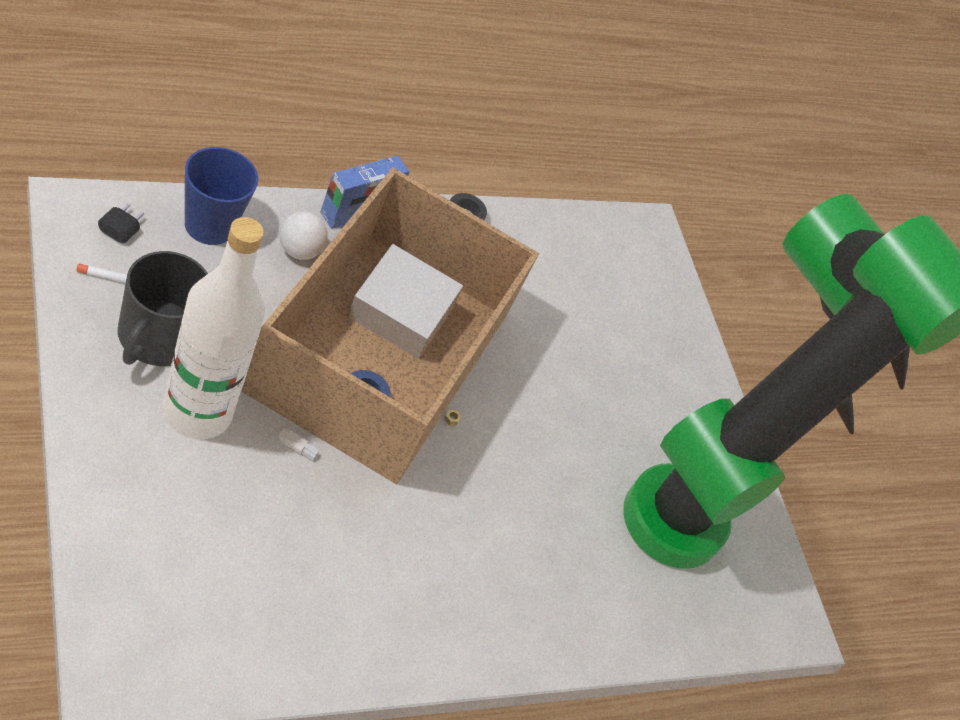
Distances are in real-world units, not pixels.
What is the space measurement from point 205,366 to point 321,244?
1.021 feet

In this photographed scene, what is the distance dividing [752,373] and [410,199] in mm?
1632

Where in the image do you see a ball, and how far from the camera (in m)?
(303,235), 1.654 m

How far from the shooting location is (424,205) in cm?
167.4

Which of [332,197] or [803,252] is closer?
[803,252]

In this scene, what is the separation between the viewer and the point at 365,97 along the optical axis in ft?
10.754

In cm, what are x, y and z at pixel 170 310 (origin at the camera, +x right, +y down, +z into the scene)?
(-34.7, -5.5, 159.1)

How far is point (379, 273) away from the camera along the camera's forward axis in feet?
5.408

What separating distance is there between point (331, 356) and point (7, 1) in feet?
6.190

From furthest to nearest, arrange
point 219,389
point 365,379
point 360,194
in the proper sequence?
point 360,194, point 365,379, point 219,389

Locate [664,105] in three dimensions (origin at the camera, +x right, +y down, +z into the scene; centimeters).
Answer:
(46.8, -64.5, 359.7)

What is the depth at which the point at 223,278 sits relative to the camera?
4.391 feet

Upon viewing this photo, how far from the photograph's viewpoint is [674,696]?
260.0 cm

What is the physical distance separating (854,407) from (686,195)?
2.148ft

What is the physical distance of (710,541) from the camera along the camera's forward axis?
159.4cm

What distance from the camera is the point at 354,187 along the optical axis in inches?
66.65

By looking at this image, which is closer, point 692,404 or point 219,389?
point 219,389

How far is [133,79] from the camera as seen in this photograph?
10.127 ft
